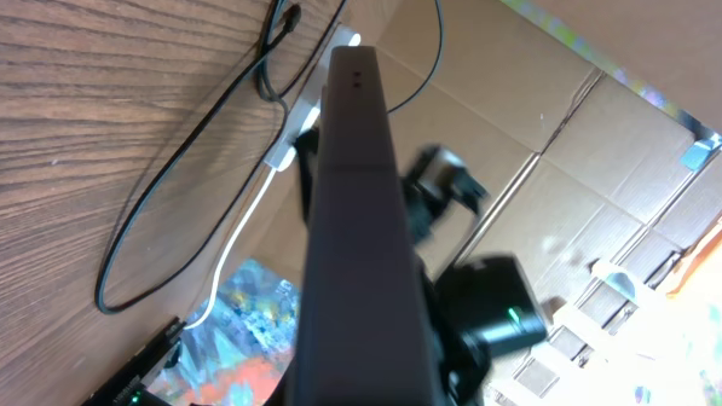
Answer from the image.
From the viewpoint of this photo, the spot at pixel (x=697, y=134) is 854mm away.
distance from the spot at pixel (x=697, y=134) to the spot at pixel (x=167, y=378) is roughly 1484mm
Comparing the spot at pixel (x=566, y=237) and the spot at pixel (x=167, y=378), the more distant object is the spot at pixel (x=167, y=378).
